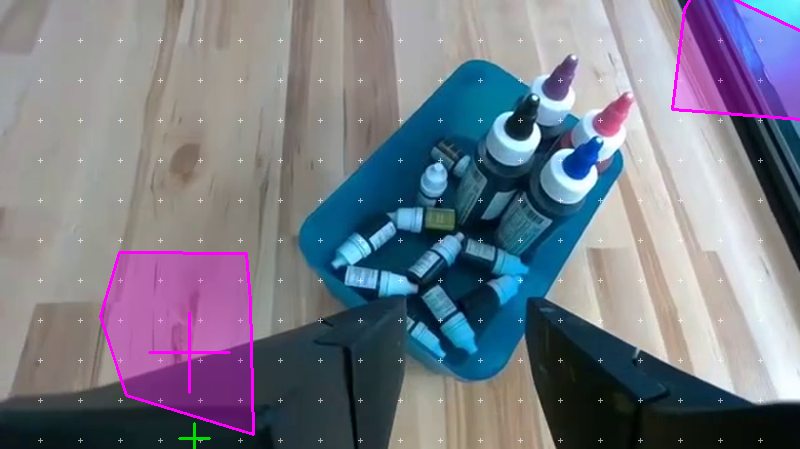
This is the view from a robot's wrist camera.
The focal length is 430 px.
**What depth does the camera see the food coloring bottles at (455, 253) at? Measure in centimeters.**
In this image, the depth of the food coloring bottles at (455, 253) is roughly 28.2 cm.

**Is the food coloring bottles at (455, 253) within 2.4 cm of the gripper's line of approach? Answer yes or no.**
no

